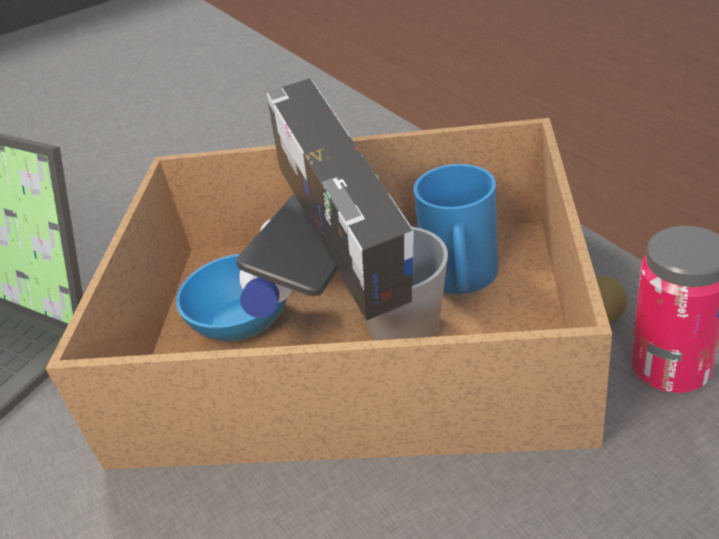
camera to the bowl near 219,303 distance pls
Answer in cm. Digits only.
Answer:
75.8
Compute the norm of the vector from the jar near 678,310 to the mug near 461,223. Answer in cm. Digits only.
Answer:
20.1
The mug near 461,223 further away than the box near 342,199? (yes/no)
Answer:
yes
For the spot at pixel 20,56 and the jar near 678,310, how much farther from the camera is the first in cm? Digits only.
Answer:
89.4
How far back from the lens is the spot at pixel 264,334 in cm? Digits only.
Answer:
72.4
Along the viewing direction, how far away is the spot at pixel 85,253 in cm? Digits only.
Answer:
88.1
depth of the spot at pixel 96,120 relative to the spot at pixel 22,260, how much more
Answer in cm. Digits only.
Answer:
40.8
